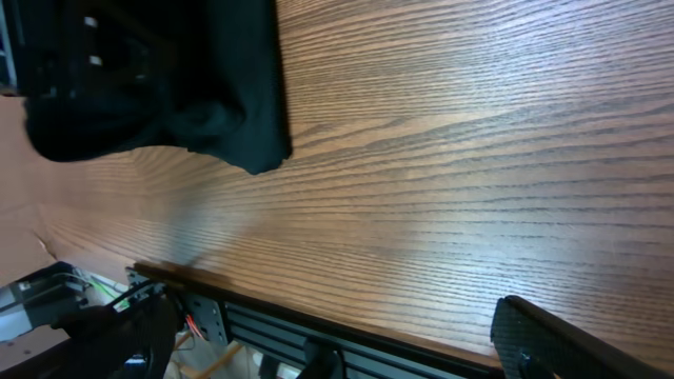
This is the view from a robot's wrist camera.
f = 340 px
> For a straight-on approach to the black fabric at (206, 110), what lateral and vertical repositioning does the gripper need first?
(1) right 12.2 centimetres, up 0.5 centimetres
(2) left 12.2 centimetres, up 0.5 centimetres
(2) left 12.2 centimetres, up 0.5 centimetres
> What is the remaining forward travel for the fingers to reach the black fabric at (206, 110)?
(1) 16.3 centimetres
(2) 6.9 centimetres
(3) 10.6 centimetres
(4) 25.0 centimetres
(4) 25.0 centimetres
